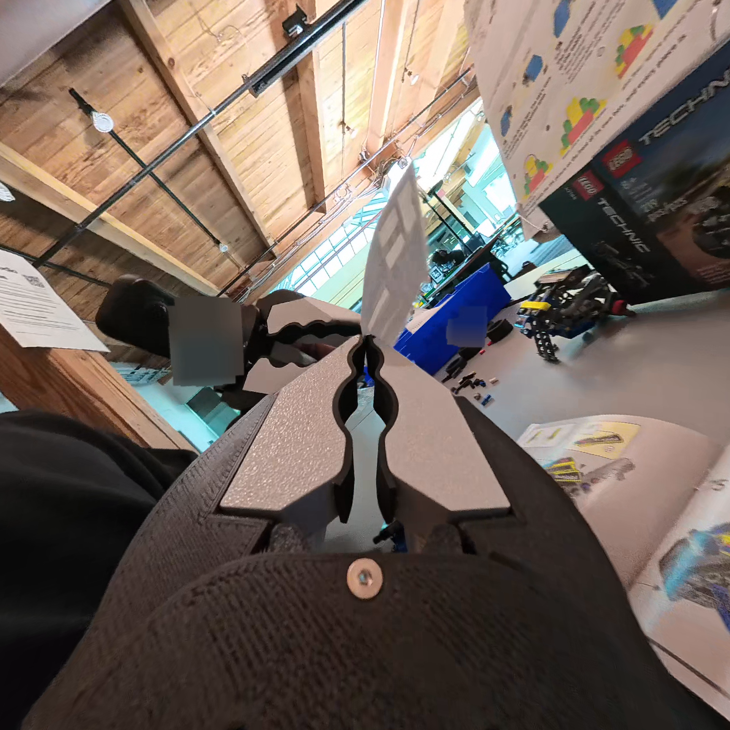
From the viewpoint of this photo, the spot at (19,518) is 20.3 cm away.
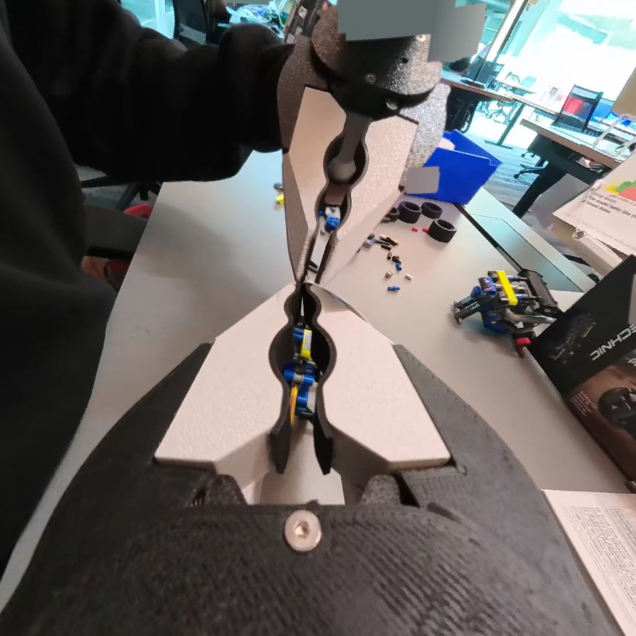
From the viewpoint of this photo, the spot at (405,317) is 37.9 cm away.
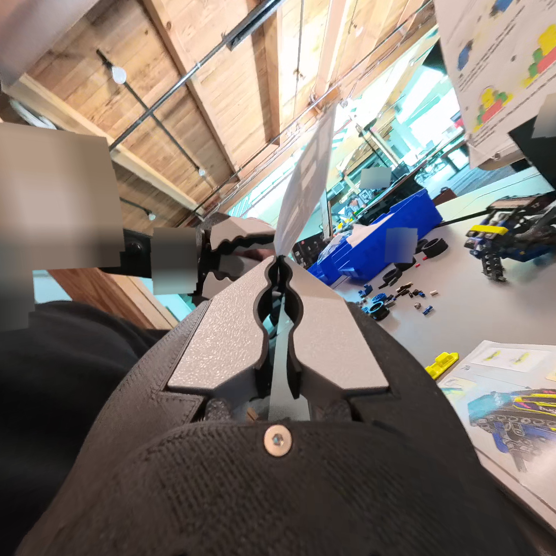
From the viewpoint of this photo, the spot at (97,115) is 251.0 cm away.
